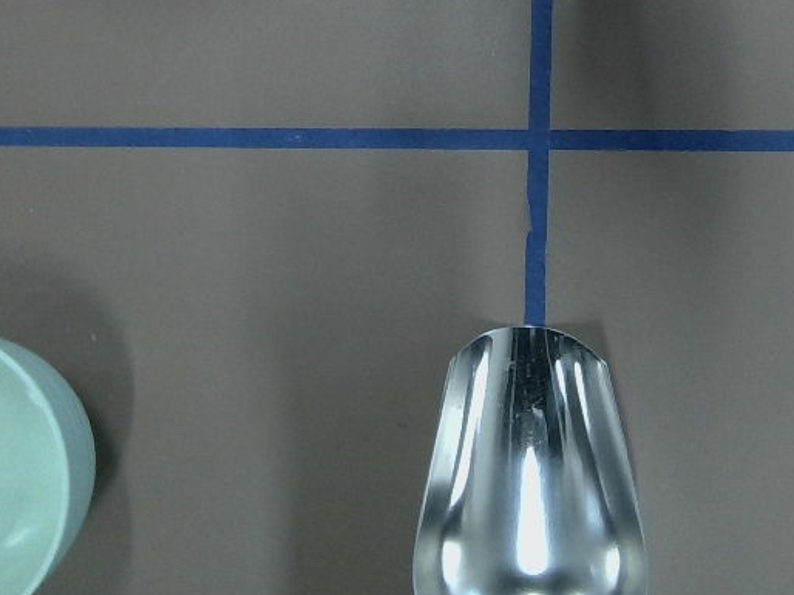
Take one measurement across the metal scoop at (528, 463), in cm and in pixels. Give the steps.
Real size ≈ 8.9 cm
Edge pixels: (431, 463), (629, 463)
Size in pixels = 629 - 431 = 198 px
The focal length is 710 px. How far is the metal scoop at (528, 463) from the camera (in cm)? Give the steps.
Depth = focal length · real size / size in pixels = 710 · 8.9 / 198 = 31.9 cm
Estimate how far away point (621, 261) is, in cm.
34.2
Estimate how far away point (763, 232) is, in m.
0.338
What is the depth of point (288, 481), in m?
0.351
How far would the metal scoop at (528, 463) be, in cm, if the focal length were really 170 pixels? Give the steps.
Depth = focal length · real size / size in pixels = 170 · 8.9 / 198 = 7.6 cm
